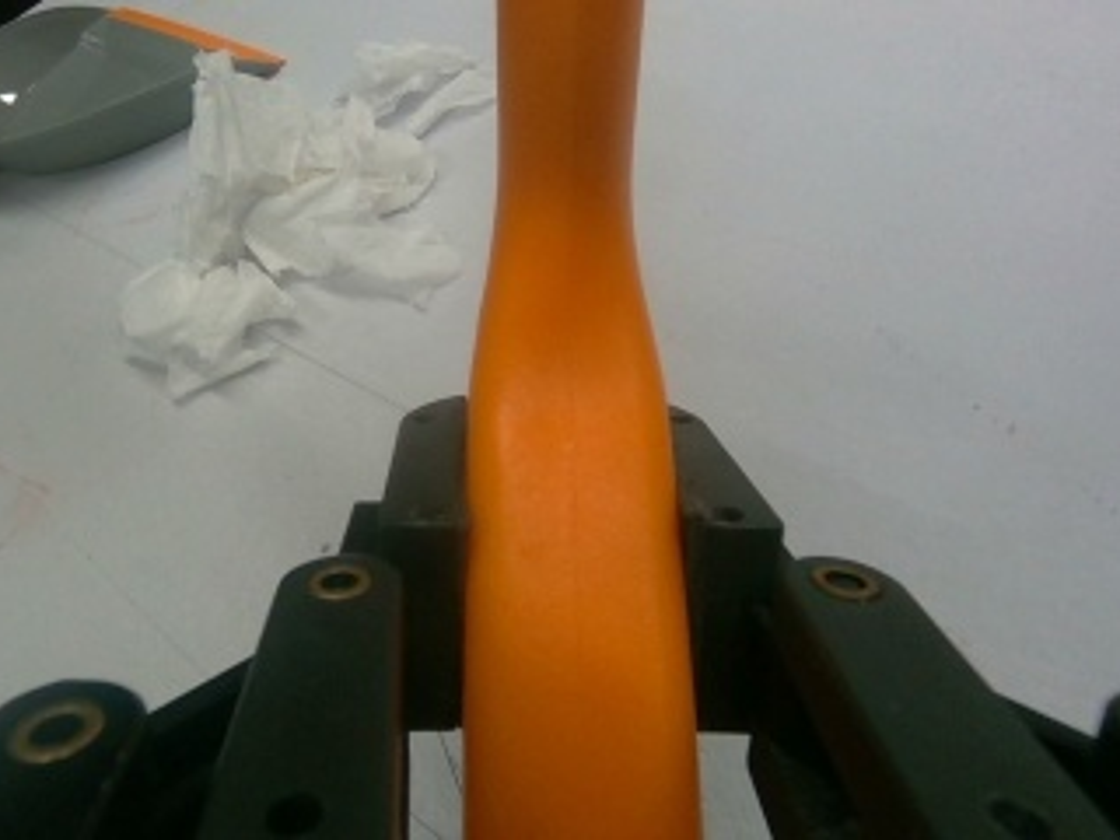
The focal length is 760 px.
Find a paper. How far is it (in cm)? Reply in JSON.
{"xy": [306, 173], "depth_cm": 28.5}
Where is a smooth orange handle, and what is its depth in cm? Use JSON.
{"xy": [579, 708], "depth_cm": 6.7}
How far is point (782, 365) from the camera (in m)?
0.22
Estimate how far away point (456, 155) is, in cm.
30.8
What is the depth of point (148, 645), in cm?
21.2
